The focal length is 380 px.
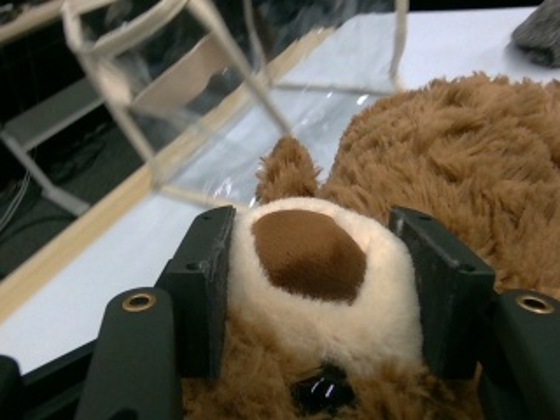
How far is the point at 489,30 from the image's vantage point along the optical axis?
20.64 inches

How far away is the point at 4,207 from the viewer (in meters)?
1.775

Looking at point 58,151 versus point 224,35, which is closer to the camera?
point 224,35

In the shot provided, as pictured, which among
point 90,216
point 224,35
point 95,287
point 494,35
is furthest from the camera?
point 494,35

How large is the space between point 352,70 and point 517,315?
0.484 metres

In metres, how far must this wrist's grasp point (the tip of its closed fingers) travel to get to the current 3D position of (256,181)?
0.297

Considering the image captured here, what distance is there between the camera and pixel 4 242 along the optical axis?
159.5 centimetres

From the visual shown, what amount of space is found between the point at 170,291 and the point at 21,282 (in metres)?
0.416

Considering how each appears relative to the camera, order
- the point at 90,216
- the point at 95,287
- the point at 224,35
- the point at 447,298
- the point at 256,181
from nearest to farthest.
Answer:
1. the point at 447,298
2. the point at 224,35
3. the point at 95,287
4. the point at 256,181
5. the point at 90,216

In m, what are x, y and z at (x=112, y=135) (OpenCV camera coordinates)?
(-0.917, -0.408, 2.076)

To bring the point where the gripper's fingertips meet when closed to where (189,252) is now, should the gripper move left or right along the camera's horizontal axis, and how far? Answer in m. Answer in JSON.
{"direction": "left", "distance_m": 0.028}

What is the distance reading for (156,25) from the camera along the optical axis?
250 mm

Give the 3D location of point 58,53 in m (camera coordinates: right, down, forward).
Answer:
(-0.977, -0.691, 1.661)

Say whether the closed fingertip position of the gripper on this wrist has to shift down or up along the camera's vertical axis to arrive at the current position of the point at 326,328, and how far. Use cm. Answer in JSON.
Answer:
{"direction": "down", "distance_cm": 1.9}

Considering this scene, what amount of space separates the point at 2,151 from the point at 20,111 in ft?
0.677

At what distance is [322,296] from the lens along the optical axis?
89 millimetres

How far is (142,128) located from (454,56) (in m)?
0.400

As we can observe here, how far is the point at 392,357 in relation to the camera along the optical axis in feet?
0.270

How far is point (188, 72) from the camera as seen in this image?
264 millimetres

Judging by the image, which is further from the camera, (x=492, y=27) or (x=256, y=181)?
(x=492, y=27)

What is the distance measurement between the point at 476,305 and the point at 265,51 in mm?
491

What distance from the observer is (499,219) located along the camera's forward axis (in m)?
0.133

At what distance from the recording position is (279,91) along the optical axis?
1.767 ft

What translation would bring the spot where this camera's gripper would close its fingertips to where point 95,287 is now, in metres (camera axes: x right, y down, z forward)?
(-0.180, 0.065, 0.237)

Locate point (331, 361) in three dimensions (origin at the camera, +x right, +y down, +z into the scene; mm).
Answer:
(11, 34, 84)

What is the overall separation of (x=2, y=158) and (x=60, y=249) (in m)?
1.653
